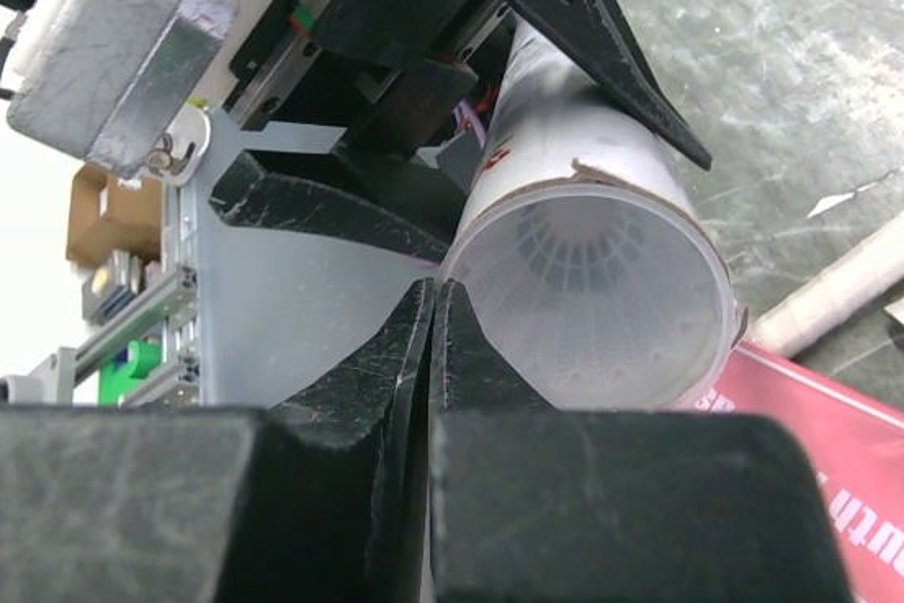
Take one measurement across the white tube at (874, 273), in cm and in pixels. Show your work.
True size: about 2.4 cm
Edge pixels: (856, 248), (885, 288)
Apparent size = sqrt((885 - 856)^2 + (288 - 248)^2) = 49 px
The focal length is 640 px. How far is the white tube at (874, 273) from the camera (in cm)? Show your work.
Distance from the camera = focal length * true size / apparent size = 640 * 2.4 / 49 = 31.3 cm
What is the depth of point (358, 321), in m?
0.580
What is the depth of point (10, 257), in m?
2.354
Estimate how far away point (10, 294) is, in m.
2.298
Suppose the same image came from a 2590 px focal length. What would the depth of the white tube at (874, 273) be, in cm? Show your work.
Distance from the camera = focal length * true size / apparent size = 2590 * 2.4 / 49 = 126.9 cm
